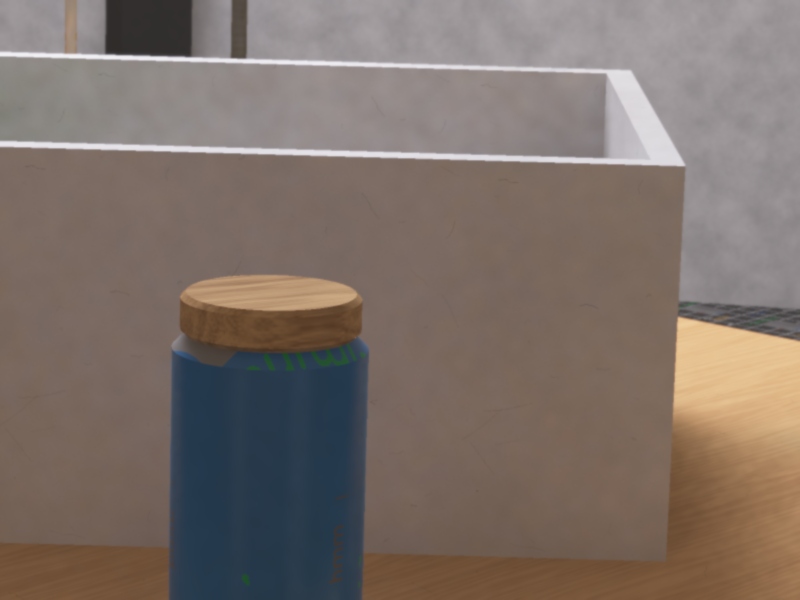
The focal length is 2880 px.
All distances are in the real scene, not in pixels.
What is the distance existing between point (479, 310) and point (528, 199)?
0.051 m

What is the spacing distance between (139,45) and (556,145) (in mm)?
3054

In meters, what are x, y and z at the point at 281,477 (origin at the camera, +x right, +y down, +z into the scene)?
(-0.041, 0.061, 0.995)

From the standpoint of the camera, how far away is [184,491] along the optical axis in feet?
3.316

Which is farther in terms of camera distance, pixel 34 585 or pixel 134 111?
pixel 134 111

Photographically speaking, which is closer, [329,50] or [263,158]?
[263,158]

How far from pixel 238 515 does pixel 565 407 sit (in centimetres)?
24.6

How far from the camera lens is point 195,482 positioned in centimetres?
100.5

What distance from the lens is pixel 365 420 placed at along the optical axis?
102.0 cm

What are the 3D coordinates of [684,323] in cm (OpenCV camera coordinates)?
(16.6, 1.4, 168.4)

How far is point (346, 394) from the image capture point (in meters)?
1.002

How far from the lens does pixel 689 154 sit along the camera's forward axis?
4662 mm

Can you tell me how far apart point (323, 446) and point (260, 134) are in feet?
1.627

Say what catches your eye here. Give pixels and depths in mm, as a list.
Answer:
- jar [268,441]: 992 mm

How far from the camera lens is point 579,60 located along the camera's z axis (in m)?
4.665

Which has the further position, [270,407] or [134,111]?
[134,111]

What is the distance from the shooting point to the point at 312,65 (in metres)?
1.466

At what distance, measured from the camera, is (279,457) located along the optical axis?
0.994 metres
